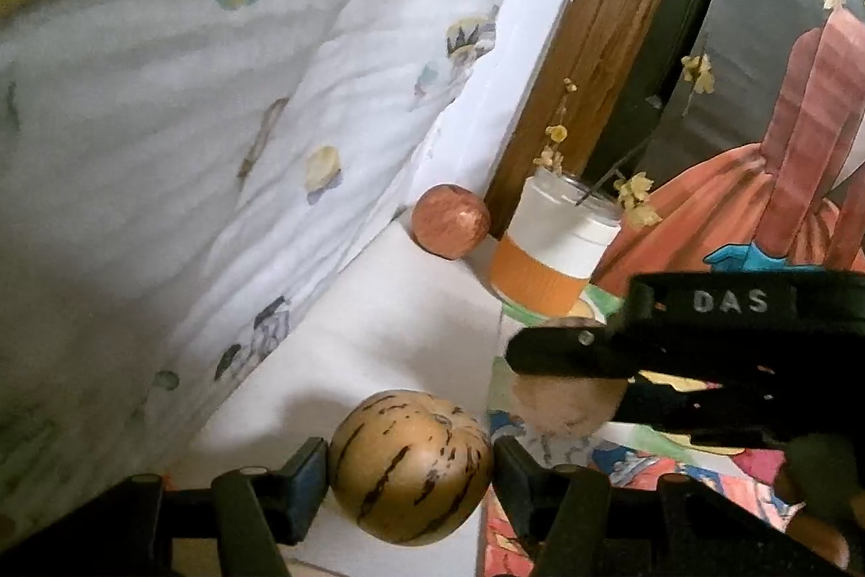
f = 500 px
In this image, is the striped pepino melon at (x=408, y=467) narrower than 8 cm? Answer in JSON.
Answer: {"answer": true}
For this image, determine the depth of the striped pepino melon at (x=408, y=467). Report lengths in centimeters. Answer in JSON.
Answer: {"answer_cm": 12.5}
